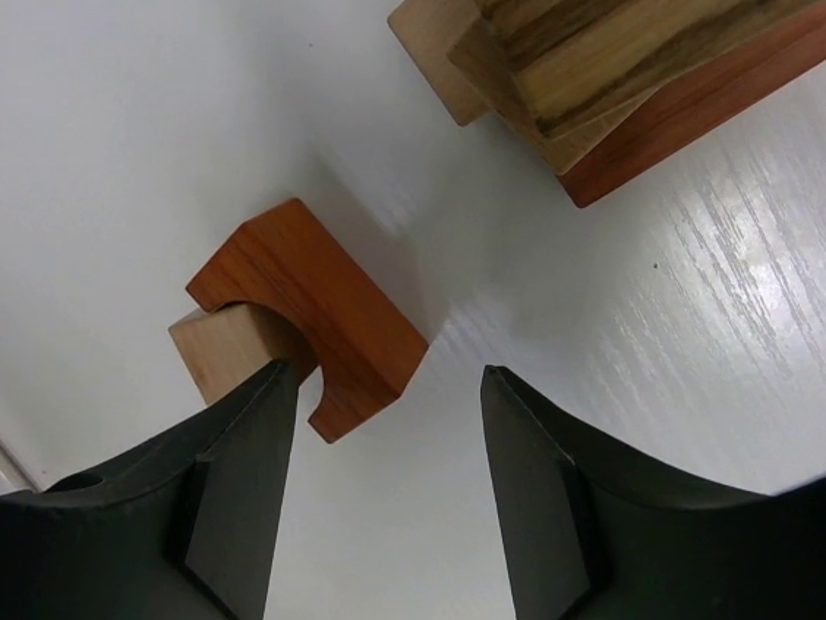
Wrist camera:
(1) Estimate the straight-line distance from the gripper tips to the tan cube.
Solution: 5cm
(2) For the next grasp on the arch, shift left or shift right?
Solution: left
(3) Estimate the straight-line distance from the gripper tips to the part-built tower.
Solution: 10cm
